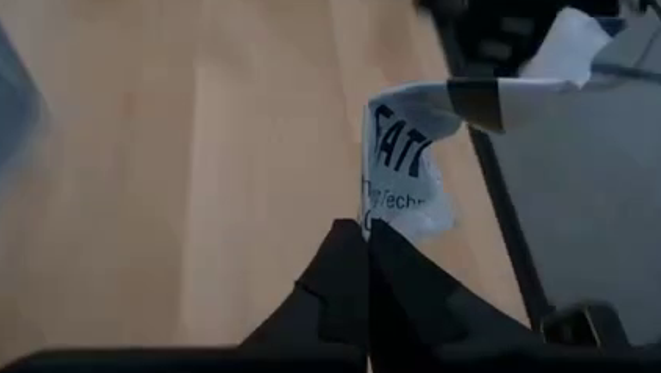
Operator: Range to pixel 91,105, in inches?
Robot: That's 14.7 inches.
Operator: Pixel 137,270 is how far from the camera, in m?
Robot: About 0.320 meters.
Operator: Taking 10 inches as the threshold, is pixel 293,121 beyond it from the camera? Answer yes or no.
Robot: Yes
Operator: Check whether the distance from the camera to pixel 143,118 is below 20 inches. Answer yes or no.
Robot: Yes
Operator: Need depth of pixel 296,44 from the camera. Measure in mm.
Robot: The camera is 474 millimeters from pixel 296,44.
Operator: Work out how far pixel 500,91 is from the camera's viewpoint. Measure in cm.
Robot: 11.6 centimeters or so.
